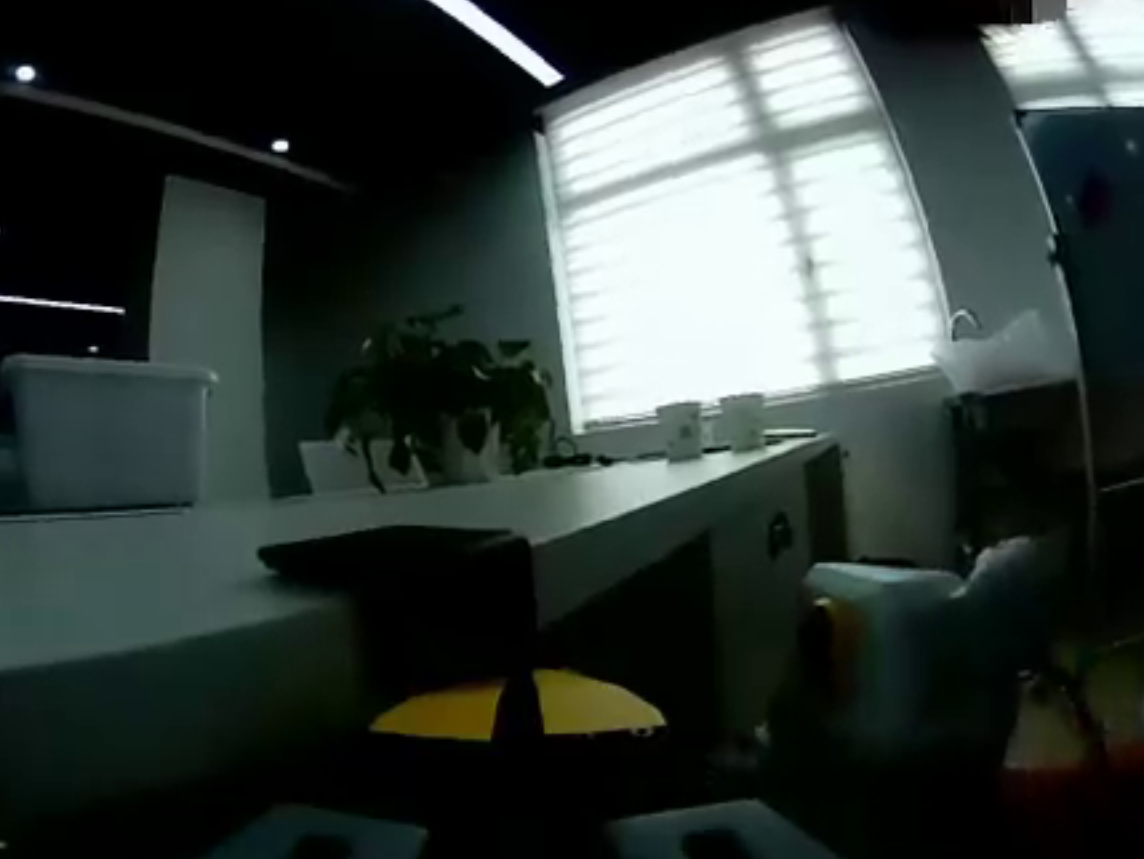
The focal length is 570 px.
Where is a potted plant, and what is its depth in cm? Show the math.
Position in the image: (452, 404)
Endpoints: (329, 405), (547, 388)
Size in the image = sqrt((547 - 329)^2 + (405 - 388)^2) = 219 px
Real size: about 40.3 cm
Depth = focal length * real size / size in the image = 570 * 40.3 / 219 = 104.9 cm
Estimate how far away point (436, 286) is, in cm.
331.7
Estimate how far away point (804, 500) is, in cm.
57.6
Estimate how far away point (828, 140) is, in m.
2.005
